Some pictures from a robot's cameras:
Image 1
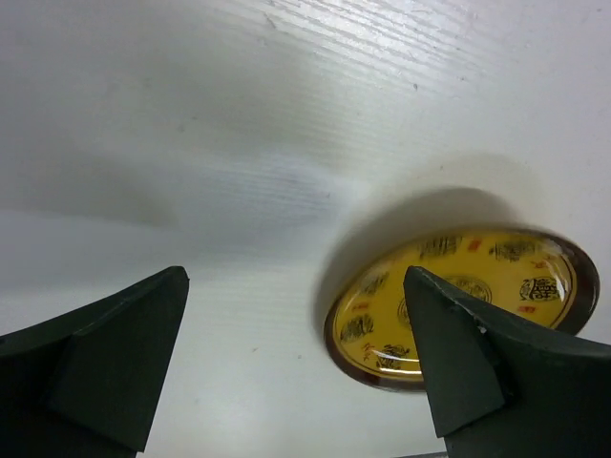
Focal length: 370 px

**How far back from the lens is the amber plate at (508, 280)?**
About 21.0 cm.

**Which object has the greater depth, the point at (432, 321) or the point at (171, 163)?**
The point at (171, 163).

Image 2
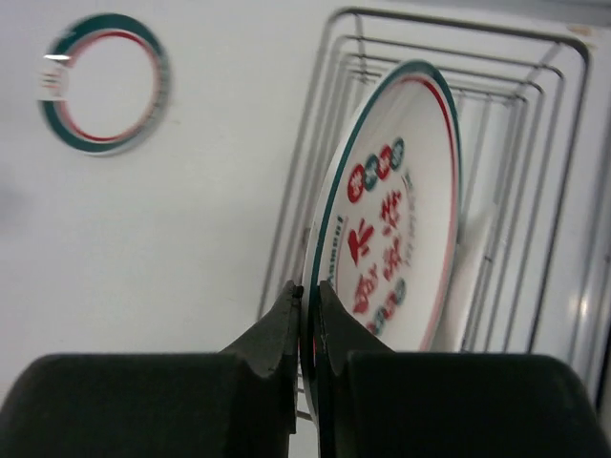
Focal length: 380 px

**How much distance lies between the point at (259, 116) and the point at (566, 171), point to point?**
About 37.6 cm.

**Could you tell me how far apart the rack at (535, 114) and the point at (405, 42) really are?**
About 17.9 cm.

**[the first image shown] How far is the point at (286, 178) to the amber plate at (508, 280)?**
About 14.4 cm.

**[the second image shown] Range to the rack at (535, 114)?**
About 43.9 cm.

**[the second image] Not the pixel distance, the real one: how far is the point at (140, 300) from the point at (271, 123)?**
About 28.9 cm.

